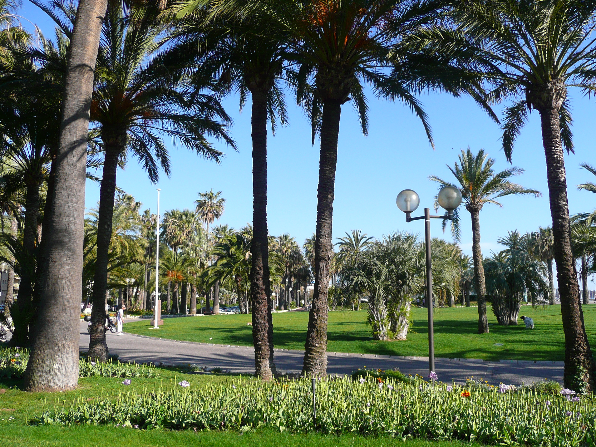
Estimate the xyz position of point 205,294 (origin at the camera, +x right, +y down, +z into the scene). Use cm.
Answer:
(-1082, 831, 5760)

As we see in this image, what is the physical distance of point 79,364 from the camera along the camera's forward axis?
1055cm

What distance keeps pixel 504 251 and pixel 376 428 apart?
2267 centimetres

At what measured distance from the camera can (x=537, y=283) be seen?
24121 millimetres

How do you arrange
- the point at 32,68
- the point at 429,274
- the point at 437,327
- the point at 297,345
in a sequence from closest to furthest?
the point at 429,274, the point at 32,68, the point at 297,345, the point at 437,327

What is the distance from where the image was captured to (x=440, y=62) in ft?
37.0

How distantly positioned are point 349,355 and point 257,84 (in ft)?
33.6

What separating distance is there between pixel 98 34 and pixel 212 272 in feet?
123

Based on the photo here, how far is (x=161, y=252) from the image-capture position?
193ft

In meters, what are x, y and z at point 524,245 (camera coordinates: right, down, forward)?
(12.14, 1.17, 25.76)

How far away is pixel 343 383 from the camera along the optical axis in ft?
24.1

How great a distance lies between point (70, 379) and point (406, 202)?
6.62m

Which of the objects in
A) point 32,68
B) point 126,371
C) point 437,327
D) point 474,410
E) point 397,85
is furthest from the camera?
point 437,327

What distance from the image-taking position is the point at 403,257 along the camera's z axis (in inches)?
761

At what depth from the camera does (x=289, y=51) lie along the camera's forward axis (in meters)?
11.4

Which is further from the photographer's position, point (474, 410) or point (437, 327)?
point (437, 327)

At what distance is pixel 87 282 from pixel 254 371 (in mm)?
6324

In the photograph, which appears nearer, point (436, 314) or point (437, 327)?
point (437, 327)

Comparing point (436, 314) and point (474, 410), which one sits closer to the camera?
point (474, 410)

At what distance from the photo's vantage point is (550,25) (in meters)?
9.61

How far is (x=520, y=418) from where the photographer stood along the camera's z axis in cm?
545

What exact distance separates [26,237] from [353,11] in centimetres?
1284

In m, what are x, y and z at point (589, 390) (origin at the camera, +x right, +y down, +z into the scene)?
(5.48, 3.14, 8.98)
